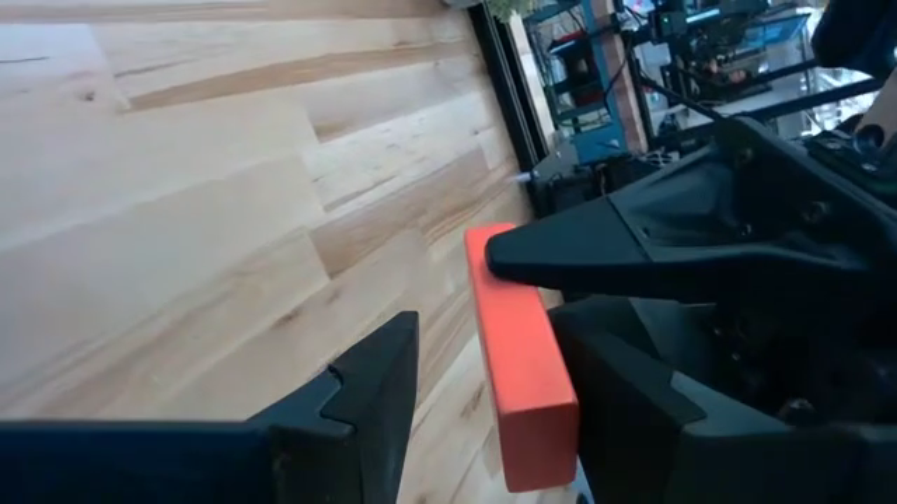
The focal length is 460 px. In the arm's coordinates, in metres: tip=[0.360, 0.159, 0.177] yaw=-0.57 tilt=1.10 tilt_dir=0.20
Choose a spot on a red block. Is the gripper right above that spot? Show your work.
Red block: pixel (537, 405)
Where the gripper would land: (493, 335)
Gap right in the image ≈ -0.014 m, ignoring height (the point only appears right of the landing spot because of the viewpoint)
Gap up in the image ≈ -0.016 m
Image right, in the arm's axes = (cos(yaw), sin(yaw)) = (cos(-0.57), sin(-0.57)) = (0.842, -0.540)
Image up, in the arm's axes = (-sin(yaw), cos(yaw)) = (0.540, 0.842)
Move = gap right × image right + gap up × image up = -0.014 × (0.842, -0.540) + (-0.016) × (0.540, 0.842) = (-0.020, -0.006) m
Target = tip + move = (0.360, 0.159) + (-0.020, -0.006) = (0.340, 0.153) m
Length of the move = √((-0.020)² + (-0.006)²) = 0.021 m
Lined up (within 0.02 m)? 0.021 ≥ 0.02, so no
